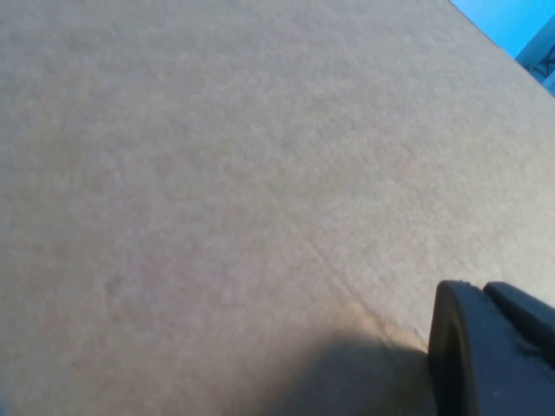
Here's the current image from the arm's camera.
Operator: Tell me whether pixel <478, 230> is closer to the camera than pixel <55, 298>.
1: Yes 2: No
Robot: 2
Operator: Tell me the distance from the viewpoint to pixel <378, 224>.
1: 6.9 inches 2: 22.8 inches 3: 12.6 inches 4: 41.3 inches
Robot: 1
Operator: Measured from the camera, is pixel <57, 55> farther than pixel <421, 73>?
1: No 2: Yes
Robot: 1
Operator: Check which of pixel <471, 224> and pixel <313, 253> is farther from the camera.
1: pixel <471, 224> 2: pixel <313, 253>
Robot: 1
